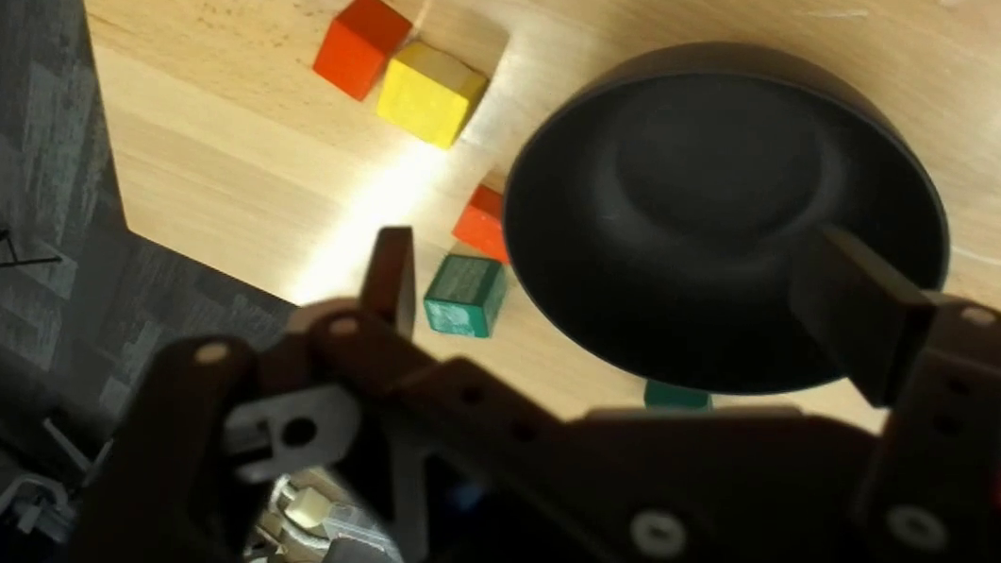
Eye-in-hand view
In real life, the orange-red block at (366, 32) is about 0.044 m long.
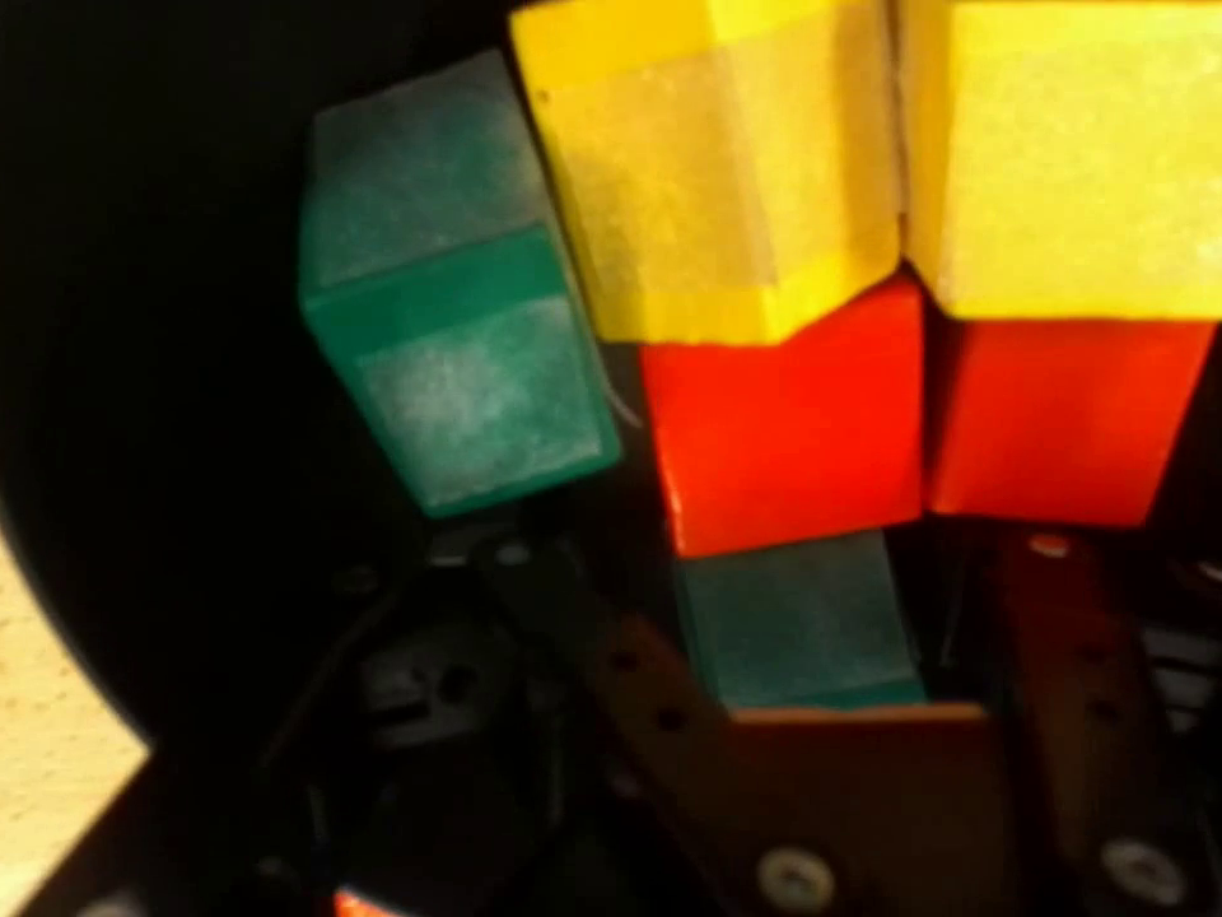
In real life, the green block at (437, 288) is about 0.050 m long.
